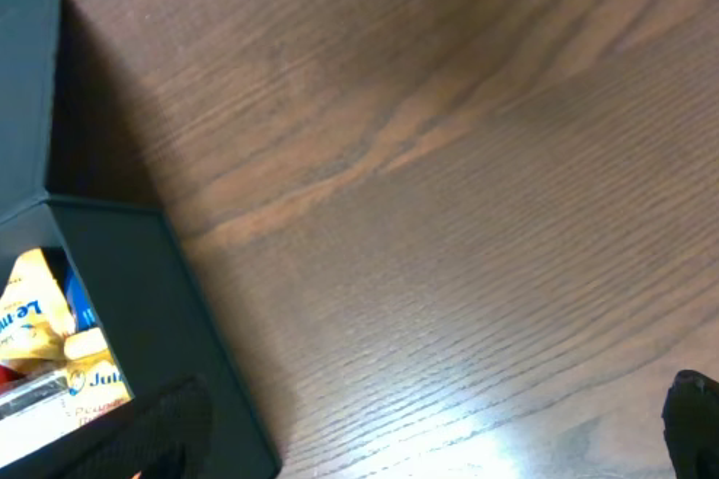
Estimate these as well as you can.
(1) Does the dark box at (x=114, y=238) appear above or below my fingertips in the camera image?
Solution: The dark box at (x=114, y=238) appears above the fingertips in the camera image.
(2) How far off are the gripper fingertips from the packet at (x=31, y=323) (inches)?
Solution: 10.7 in from the fingertips.
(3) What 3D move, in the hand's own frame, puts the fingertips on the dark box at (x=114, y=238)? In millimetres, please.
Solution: Move 170 mm left, 34 mm down and 153 mm forward.
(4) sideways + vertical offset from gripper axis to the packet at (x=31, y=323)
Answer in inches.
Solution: The sideways and vertical offset from the gripper's axis to the packet at (x=31, y=323) is 8.6 in left and 3.1 in down.
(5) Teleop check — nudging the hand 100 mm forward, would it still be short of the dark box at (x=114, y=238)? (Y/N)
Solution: Y
